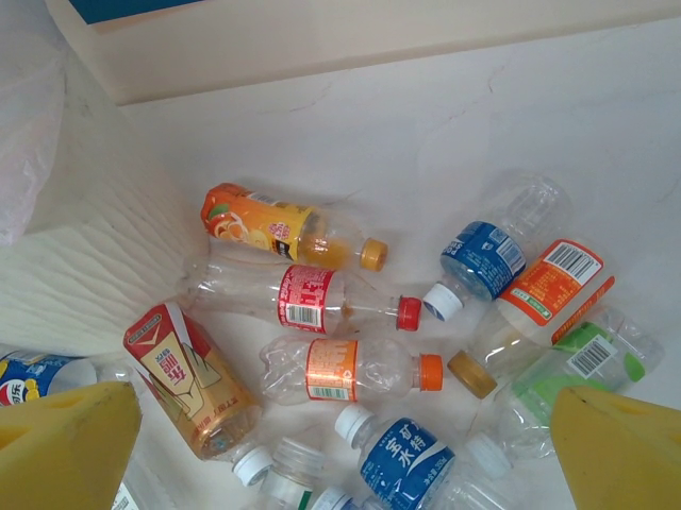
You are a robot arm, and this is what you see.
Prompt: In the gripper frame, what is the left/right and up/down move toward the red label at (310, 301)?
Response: 2.9 cm left; 13.4 cm down

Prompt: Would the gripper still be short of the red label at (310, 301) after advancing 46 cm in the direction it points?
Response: nope

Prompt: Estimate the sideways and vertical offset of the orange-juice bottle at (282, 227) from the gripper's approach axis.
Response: 6.0 cm left; 9.2 cm down

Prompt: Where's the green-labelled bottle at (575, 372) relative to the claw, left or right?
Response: right

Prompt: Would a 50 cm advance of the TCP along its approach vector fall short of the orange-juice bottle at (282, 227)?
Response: nope

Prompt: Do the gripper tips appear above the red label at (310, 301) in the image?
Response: nope

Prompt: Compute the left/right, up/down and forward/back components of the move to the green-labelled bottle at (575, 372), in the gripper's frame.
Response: 17.1 cm right; 14.2 cm down; 16.6 cm forward

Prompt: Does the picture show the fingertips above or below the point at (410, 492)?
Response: above

